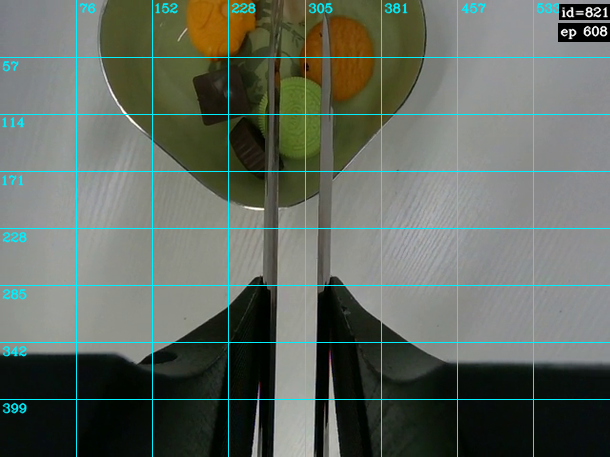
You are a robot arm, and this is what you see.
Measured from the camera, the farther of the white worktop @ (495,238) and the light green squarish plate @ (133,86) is the white worktop.
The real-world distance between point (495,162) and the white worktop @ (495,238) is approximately 4.8 centimeters.
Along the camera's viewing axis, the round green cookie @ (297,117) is 20.5 centimeters out.
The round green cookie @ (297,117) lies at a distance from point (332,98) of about 2.1 centimeters.
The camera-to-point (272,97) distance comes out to 20.2 centimeters.
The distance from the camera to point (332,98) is 20.1 centimeters.
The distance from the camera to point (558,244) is 23.3 centimeters.
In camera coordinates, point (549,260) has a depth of 23.6 centimeters.
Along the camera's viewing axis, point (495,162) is 22.2 centimeters out.
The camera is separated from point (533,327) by 24.8 centimeters.
